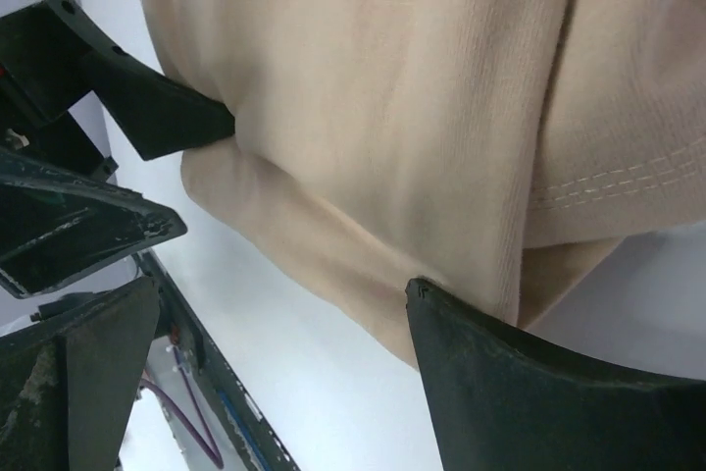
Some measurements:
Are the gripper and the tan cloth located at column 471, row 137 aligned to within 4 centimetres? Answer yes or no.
no

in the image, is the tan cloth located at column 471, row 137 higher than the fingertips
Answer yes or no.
yes

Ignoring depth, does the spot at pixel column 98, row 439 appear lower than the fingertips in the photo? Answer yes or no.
yes

